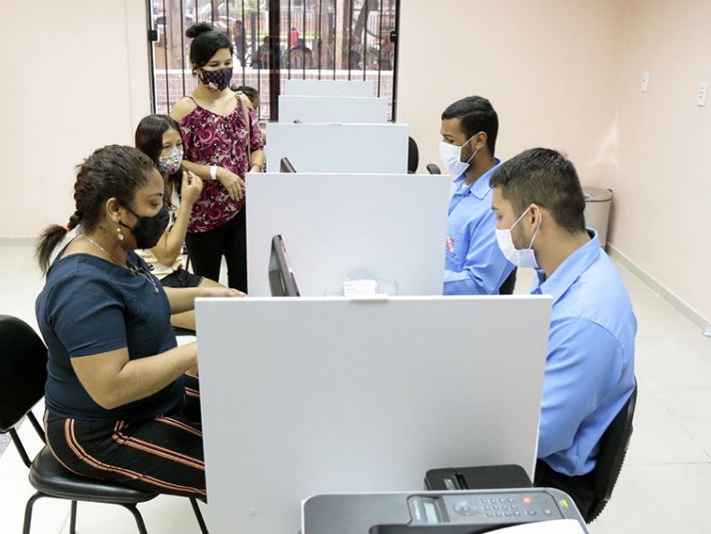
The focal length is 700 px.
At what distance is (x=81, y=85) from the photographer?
443cm

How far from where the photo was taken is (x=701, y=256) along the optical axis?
3.62 meters

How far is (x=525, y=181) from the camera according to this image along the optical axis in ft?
5.05

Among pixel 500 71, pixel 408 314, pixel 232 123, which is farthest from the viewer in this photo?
pixel 500 71

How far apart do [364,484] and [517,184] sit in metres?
0.74

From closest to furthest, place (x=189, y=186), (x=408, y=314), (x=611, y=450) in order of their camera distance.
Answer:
(x=408, y=314) < (x=611, y=450) < (x=189, y=186)

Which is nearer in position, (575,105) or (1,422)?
(1,422)

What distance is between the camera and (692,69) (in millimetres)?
3745

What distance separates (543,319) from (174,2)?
403 centimetres

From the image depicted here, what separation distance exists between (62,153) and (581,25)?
347cm

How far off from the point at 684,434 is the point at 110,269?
7.22 ft

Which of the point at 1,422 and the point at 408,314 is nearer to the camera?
the point at 408,314

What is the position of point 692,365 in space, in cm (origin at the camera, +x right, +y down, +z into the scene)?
(152, 44, 319)

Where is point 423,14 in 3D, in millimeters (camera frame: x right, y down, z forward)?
(438, -1617, 4515)

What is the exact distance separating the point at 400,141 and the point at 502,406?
167 cm

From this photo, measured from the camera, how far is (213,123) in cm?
268

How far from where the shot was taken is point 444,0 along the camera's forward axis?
450 centimetres

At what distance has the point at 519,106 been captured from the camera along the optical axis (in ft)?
15.5

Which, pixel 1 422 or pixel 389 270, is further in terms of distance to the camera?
pixel 389 270

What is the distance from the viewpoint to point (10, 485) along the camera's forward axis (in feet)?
7.40

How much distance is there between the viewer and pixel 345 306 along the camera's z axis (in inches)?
41.9

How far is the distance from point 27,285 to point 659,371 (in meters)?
3.29

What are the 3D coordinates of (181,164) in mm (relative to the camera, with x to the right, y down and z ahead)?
(-621, -365, 2495)
